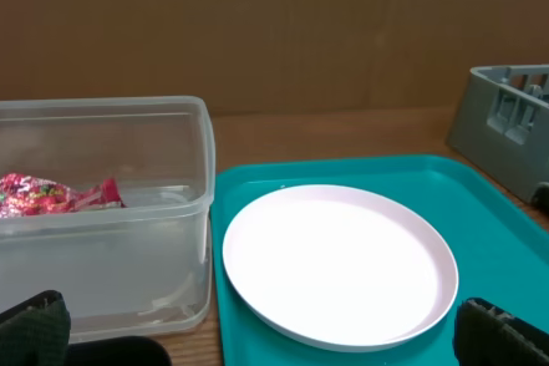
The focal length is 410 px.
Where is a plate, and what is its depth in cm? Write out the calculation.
Location: (341, 269)
Opposite edges: (225, 268), (457, 268)
Size in the image = 457 − 225 = 232 px
Real size ≈ 18.0 cm
Distance = focal length × real size ÷ size in the image = 410 × 18.0 ÷ 232 = 31.8 cm
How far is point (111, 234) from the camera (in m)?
0.240
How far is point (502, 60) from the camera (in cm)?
66.6
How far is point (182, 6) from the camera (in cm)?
53.5
